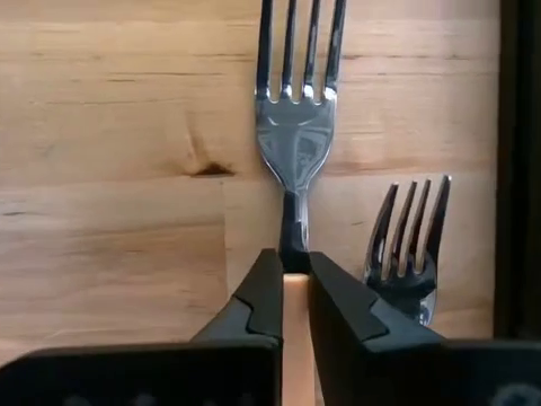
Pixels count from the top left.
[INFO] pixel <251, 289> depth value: 0.078 meters
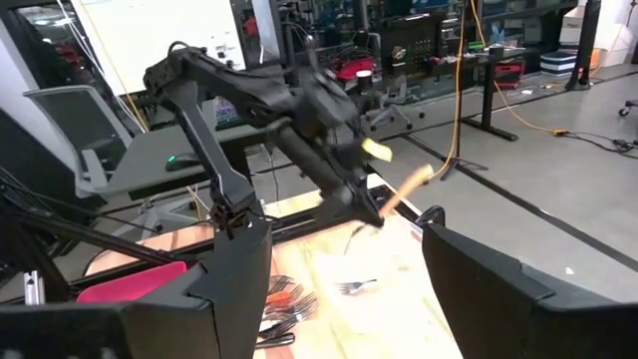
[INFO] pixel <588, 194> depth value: 2.114 meters
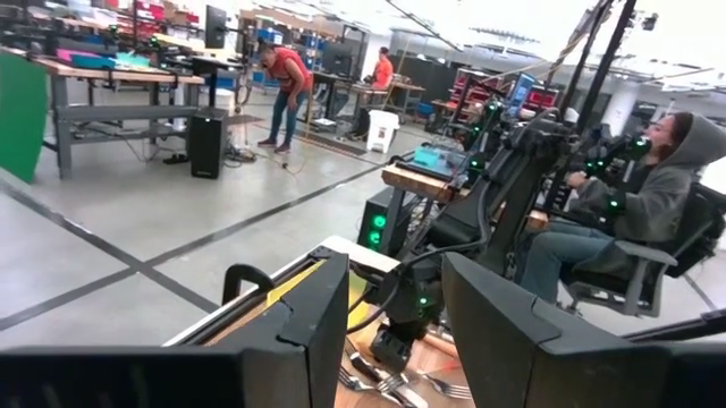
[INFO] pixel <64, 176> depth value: 2.884 meters
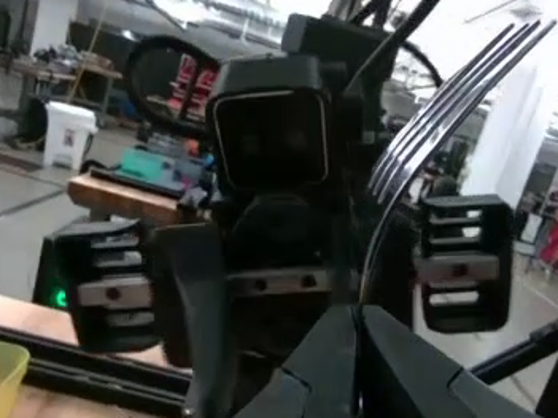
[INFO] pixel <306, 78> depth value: 0.202 meters
